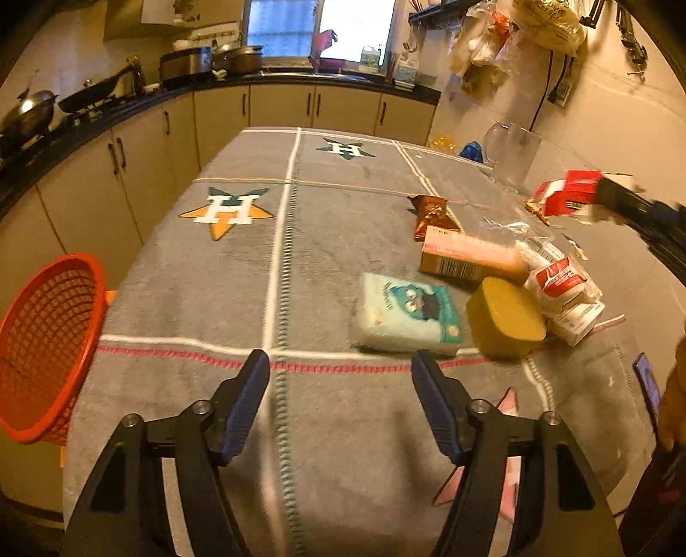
Quick sanity check: the spot at pixel x=444, y=493 more than 20 cm out from the camera?
a. No
b. Yes
a. No
What's the range from the camera to the spot at pixel x=512, y=190?
a. 23.2 cm
b. 47.3 cm
b. 47.3 cm
From this vantage point, how far off is the spot at pixel x=468, y=401?
a. 7.6 cm
b. 3.5 cm
c. 5.2 cm
d. 2.4 cm
a. 7.6 cm
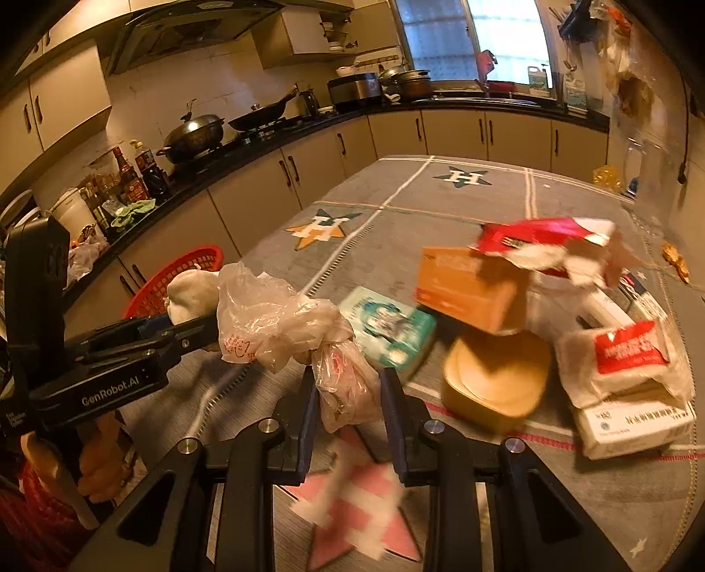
Quick sanity check: the spot at pixel x=131, y=431 more than 31 cm out from the camera?
a. No
b. Yes
a. No
What's the range from the camera to the spot at pixel x=296, y=524?
a. 11.9 cm
b. 24.3 cm
a. 11.9 cm
From this vantage point, how far off is the spot at pixel x=428, y=460?
a. 2.0 cm
b. 6.6 cm
c. 3.6 cm
b. 6.6 cm
